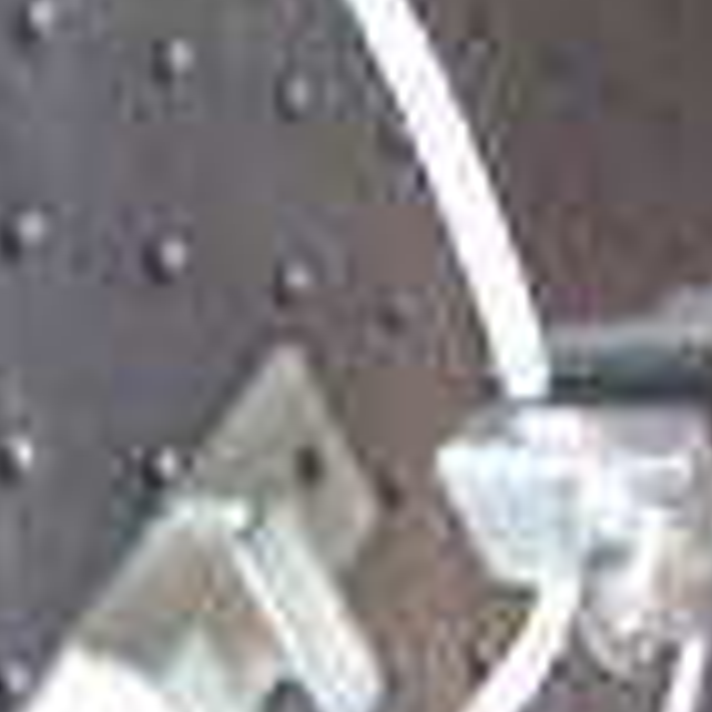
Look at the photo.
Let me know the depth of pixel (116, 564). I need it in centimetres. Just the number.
15.7

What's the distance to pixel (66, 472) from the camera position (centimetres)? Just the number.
15.2

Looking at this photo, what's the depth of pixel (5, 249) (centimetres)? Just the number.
14.7

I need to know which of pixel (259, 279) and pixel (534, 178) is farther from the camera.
pixel (534, 178)

